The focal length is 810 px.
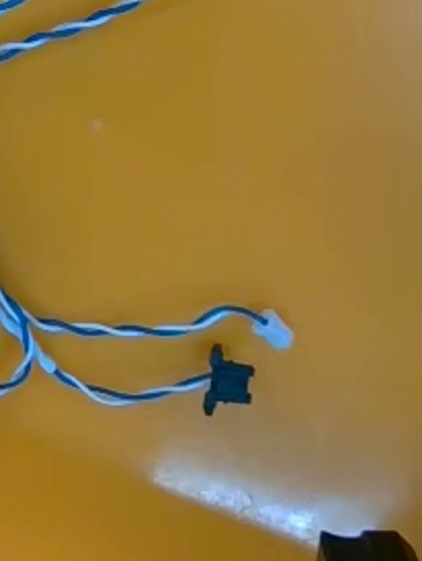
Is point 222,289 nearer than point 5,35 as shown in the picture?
No

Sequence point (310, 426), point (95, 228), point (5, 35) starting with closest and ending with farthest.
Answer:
1. point (5, 35)
2. point (95, 228)
3. point (310, 426)

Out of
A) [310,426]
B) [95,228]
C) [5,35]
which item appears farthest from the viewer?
[310,426]

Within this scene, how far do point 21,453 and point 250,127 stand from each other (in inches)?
3.86

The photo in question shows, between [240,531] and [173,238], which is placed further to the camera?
[240,531]

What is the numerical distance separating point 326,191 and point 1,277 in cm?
7.4

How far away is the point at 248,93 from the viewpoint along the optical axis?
0.163 m

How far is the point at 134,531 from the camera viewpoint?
0.216m

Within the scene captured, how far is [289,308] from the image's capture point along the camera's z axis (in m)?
0.188

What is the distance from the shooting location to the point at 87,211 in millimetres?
172

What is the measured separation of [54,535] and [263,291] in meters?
0.086

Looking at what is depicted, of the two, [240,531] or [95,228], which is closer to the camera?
[95,228]

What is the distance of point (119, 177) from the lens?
0.555 feet

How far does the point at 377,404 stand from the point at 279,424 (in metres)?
0.024

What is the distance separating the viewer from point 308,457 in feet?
0.685

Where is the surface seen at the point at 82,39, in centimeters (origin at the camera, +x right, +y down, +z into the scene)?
(-2.5, -4.8, 15.5)

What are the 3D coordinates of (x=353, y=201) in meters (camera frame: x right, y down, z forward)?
(0.030, -0.017, 0.177)

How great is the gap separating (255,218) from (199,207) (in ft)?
0.040

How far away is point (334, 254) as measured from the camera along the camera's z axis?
0.183 meters

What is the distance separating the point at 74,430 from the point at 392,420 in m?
0.076

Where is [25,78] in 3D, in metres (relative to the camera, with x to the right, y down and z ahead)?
(-0.037, -0.041, 0.157)

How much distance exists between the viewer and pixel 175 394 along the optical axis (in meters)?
0.197

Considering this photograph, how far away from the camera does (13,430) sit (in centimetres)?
19.8
